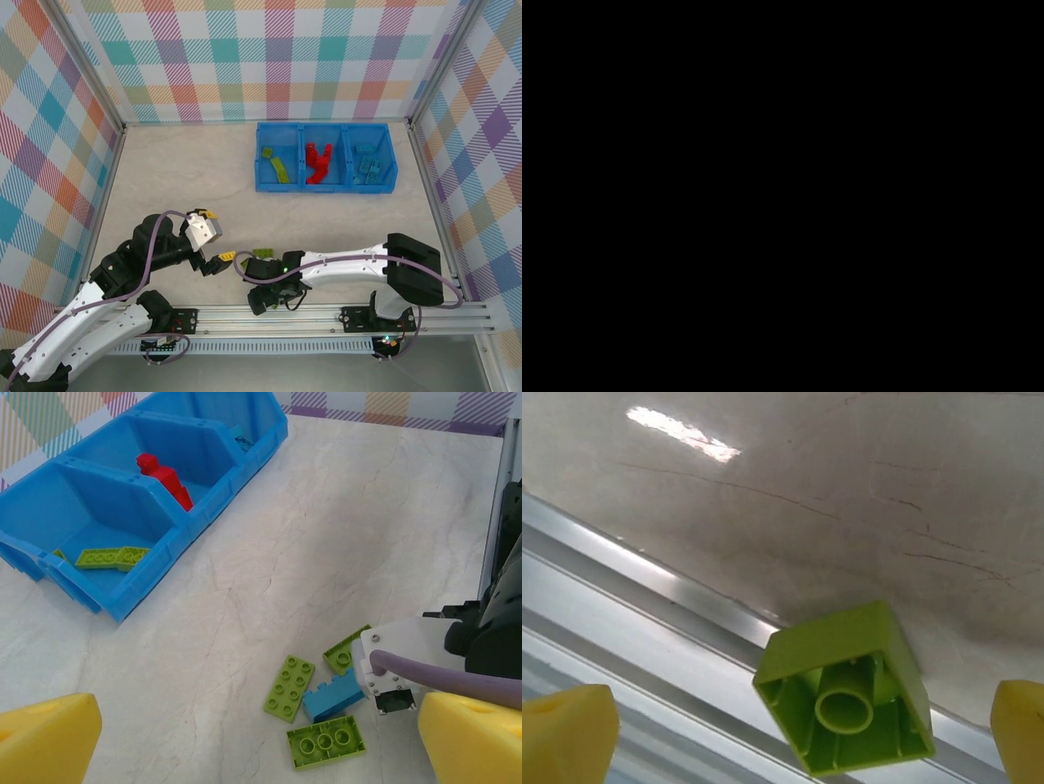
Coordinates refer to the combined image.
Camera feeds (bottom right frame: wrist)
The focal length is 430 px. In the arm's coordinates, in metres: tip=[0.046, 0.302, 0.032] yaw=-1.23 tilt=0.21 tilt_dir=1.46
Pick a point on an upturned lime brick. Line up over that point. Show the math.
Upturned lime brick: at (844, 688)
Spot straight below the gripper: (806, 687)
Gap right in the picture ≈ 0.009 m
Gap up in the picture ≈ 0.000 m
Picture right, in the arm's axes = (cos(yaw), sin(yaw)) = (cos(-1.23), sin(-1.23)) = (0.334, -0.942)
Picture up, in the arm's axes = (-sin(yaw), cos(yaw)) = (0.942, 0.334)
Move = gap right * picture right + gap up * picture up = 0.009 * (0.334, -0.942) + 0.000 * (0.942, 0.334) = (0.003, -0.008) m
New position = tip + move = (0.046, 0.302) + (0.003, -0.008) = (0.049, 0.294) m
Length of the move = sqrt(0.003^2 + (-0.008)^2) = 0.009 m
Lined up before the move (within 0.02 m)? 0.009 < 0.02, so yes
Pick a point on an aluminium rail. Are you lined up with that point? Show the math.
Aluminium rail: at (583, 563)
Spot straight below the gripper: (806, 687)
Gap right in the picture ≈ -0.069 m
Gap up in the picture ≈ 0.017 m
Picture right, in the arm's axes = (cos(yaw), sin(yaw)) = (cos(-1.23), sin(-1.23)) = (0.334, -0.942)
Picture up, in the arm's axes = (-sin(yaw), cos(yaw)) = (0.942, 0.334)
Move = gap right * picture right + gap up * picture up = -0.069 * (0.334, -0.942) + 0.017 * (0.942, 0.334) = (-0.007, 0.071) m
New position = tip + move = (0.046, 0.302) + (-0.007, 0.071) = (0.039, 0.373) m
Length of the move = sqrt((-0.007)^2 + 0.071^2) = 0.071 m
Lined up (within 0.02 m)? 0.071 >= 0.02, so no
